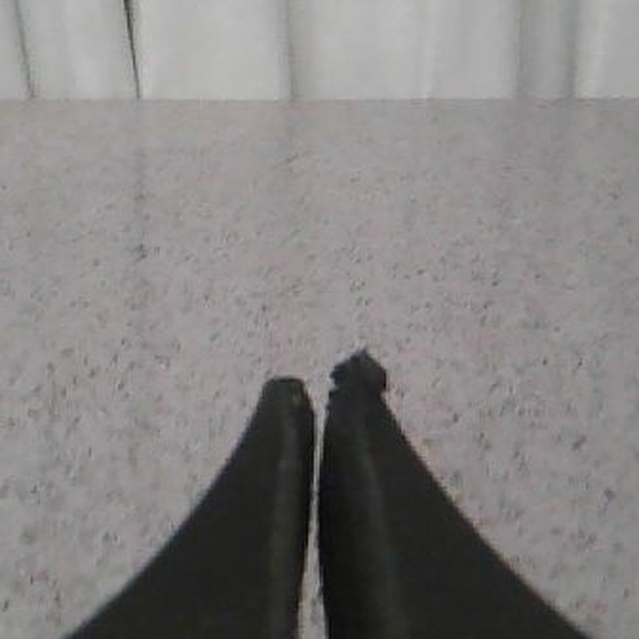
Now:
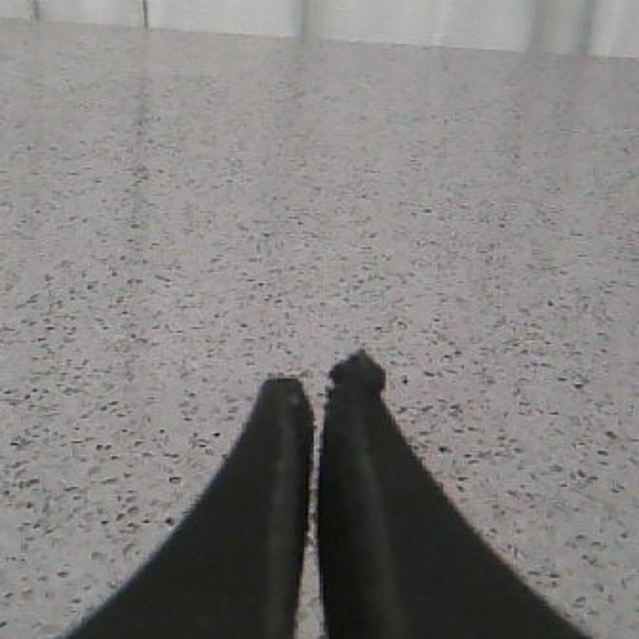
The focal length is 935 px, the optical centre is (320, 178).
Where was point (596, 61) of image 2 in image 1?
[582, 103]
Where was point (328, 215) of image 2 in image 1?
[324, 283]
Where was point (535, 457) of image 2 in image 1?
[536, 522]
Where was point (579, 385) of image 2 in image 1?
[577, 444]
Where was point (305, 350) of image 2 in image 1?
hidden
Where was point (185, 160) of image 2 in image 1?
[182, 235]
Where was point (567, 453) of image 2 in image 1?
[568, 516]
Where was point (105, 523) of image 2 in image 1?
hidden
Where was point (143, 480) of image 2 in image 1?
hidden
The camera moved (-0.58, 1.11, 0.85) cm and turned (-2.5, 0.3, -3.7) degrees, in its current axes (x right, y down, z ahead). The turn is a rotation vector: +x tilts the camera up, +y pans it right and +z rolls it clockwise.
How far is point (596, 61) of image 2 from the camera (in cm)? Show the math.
In image 1: (582, 103)
Lens distortion: small
With the camera's turn undone = (582, 103) rotated by (2.5, -0.3, 3.7) degrees = (583, 79)
Disparity in y = 79 - 61 = 18 px
Pixels from centre = 79 - 178 = -99 px
Depth = (focal length * move down - pixels from centre * move ahead) / disparity = (935 * 1.11 - (-99) * 0.85) / 18 = (1037.85 - (-84.15)) / 18 = 1122 / 18 = 62.3 cm
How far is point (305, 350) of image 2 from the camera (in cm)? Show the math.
In image 1: hidden, so can't triangulate
Depth: about 29.3 cm
